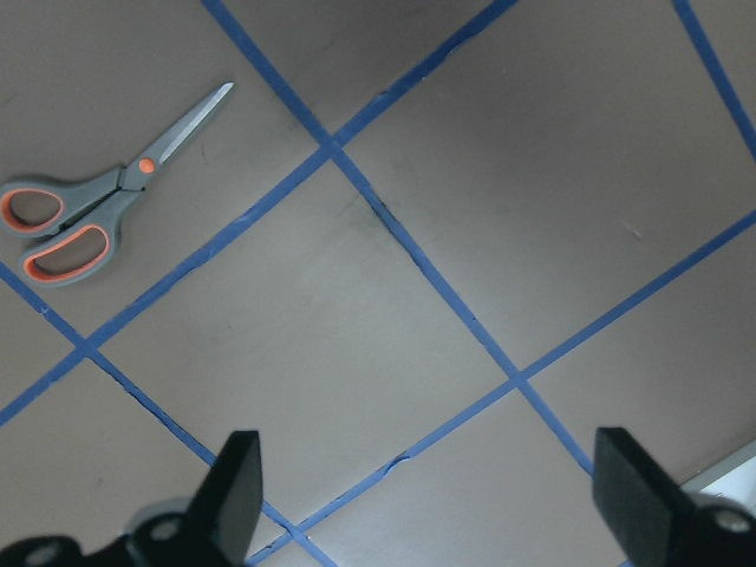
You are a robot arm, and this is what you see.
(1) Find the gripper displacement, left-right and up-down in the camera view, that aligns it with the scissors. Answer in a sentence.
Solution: Adjust 206 mm to the left and 84 mm up.
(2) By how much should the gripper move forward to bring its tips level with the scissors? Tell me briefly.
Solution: Close to 207 mm.
